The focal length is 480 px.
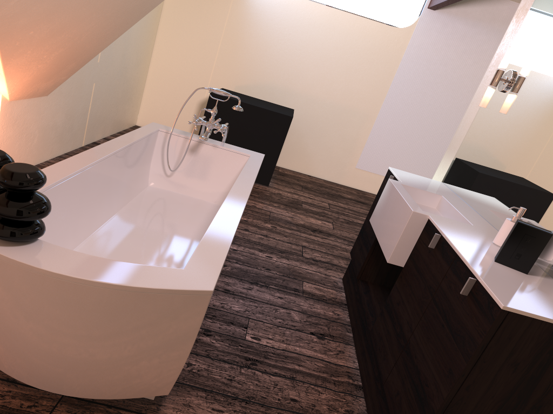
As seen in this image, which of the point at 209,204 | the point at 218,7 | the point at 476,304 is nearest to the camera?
the point at 476,304

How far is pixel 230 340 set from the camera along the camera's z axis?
7.64 ft

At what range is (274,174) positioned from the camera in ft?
18.6

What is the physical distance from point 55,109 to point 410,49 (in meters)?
3.95

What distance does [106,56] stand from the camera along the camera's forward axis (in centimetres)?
443

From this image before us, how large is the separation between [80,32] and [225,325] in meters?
1.91

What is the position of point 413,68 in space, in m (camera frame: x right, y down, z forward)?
(1.63, -1.87, 5.67)

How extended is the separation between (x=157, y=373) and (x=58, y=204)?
30.9 inches

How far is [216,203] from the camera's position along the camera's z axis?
320cm

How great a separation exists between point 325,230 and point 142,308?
10.1ft

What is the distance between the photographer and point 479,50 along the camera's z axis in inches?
219

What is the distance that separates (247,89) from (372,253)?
3.62m

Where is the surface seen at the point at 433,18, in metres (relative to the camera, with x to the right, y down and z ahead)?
(1.80, -2.38, 5.48)

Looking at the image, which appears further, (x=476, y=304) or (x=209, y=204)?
(x=209, y=204)

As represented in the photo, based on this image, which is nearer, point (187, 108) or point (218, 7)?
point (218, 7)

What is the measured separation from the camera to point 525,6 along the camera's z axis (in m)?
2.84

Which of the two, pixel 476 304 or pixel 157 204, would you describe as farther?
pixel 157 204

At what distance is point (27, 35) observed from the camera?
2.38 metres

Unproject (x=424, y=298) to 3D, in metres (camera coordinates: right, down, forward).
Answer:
(0.58, 0.28, 1.87)

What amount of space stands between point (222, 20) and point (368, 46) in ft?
5.67

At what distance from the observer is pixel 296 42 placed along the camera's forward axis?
5.64m

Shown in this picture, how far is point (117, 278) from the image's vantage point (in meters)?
1.28

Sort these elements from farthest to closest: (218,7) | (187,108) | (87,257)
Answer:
(187,108) → (218,7) → (87,257)
